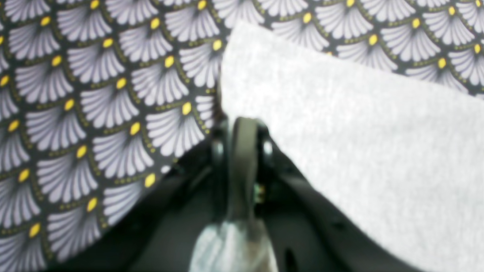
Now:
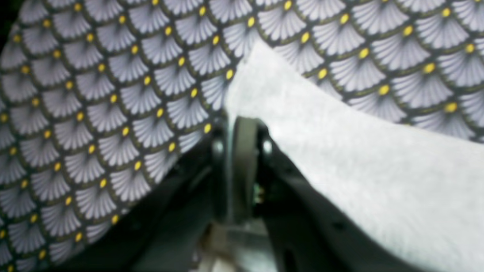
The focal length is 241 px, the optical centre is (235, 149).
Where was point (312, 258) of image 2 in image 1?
on the gripper
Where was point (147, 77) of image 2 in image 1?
out of view
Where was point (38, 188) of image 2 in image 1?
out of view
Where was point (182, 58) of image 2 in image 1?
[41, 225]
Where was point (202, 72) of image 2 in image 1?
[66, 253]
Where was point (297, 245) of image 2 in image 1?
on the gripper
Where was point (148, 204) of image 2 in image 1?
on the gripper
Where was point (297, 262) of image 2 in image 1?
on the gripper
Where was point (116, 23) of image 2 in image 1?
out of view
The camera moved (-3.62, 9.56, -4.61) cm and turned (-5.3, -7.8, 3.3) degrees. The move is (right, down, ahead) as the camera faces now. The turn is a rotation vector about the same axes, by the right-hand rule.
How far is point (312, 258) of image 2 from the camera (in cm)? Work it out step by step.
Same point in image 1: it moves with the camera, so can't triangulate
Depth by eye ≈ 6.3 cm
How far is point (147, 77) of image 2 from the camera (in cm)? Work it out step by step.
Same point in image 1: out of view, so can't triangulate
Depth by eye ≈ 17.6 cm
